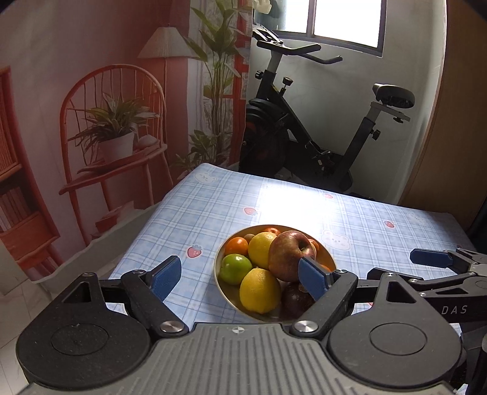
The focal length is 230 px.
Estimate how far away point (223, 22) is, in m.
0.743
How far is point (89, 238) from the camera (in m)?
0.715
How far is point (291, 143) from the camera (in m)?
1.198
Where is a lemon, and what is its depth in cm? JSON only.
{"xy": [259, 290], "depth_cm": 26.6}
